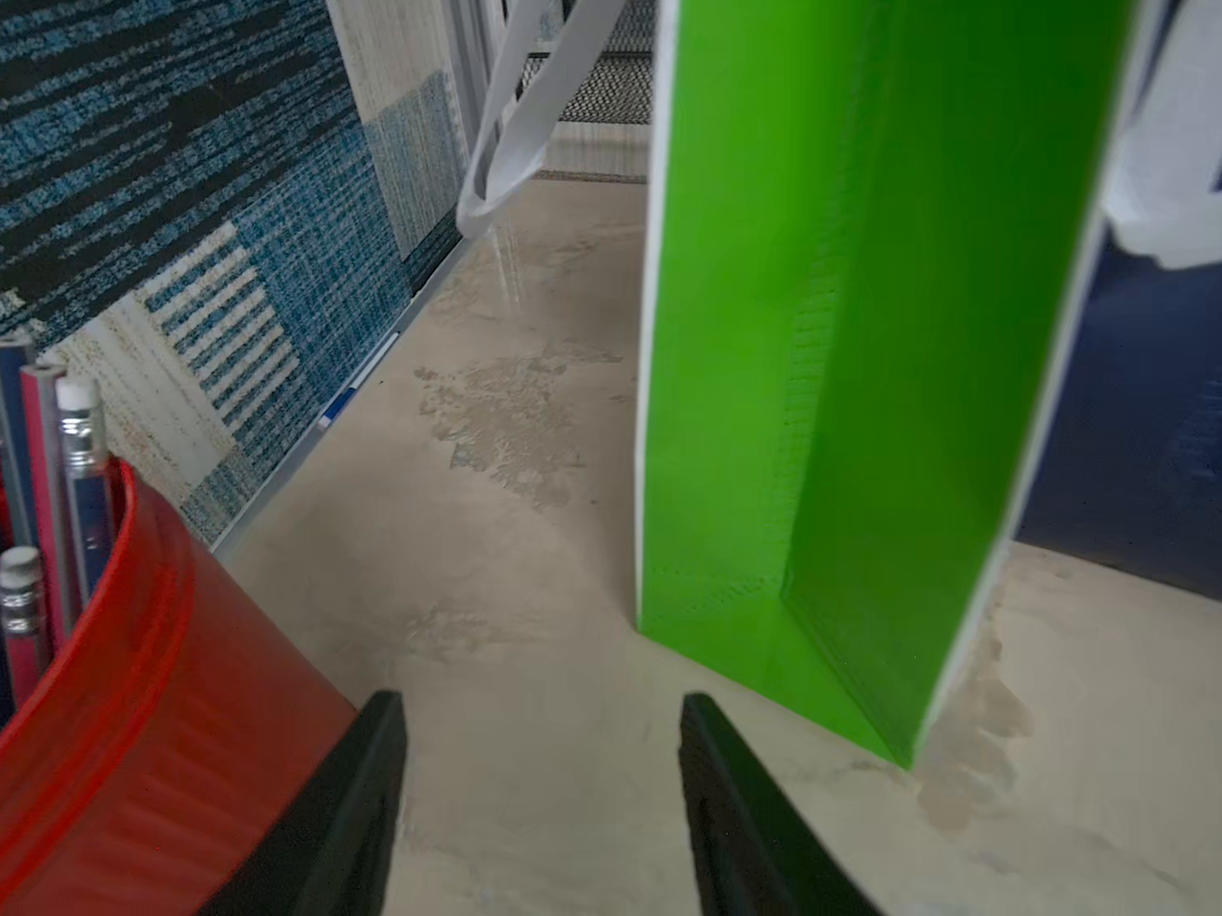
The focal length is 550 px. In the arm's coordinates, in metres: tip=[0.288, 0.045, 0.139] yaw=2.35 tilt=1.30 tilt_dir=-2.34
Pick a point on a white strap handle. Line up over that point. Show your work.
White strap handle: pixel (504, 161)
Spot straight below the gripper: (585, 876)
Gap right in the picture ~ -0.010 m
Gap up in the picture ~ 0.148 m
Picture right, in the arm's axes = (cos(yaw), sin(yaw)) = (cos(2.35), sin(2.35)) = (-0.703, 0.711)
Picture up, in the arm's axes = (-sin(yaw), cos(yaw)) = (-0.711, -0.703)
Move = gap right * picture right + gap up * picture up = -0.010 * (-0.703, 0.711) + 0.148 * (-0.711, -0.703) = (-0.098, -0.111) m
Goal = tip + move = (0.288, 0.045) + (-0.098, -0.111) = (0.190, -0.066) m
Length of the move = sqrt((-0.098)**2 + (-0.111)**2) = 0.148 m
Lined up to begin with (within 0.02 m)? 0.148 >= 0.02, so no
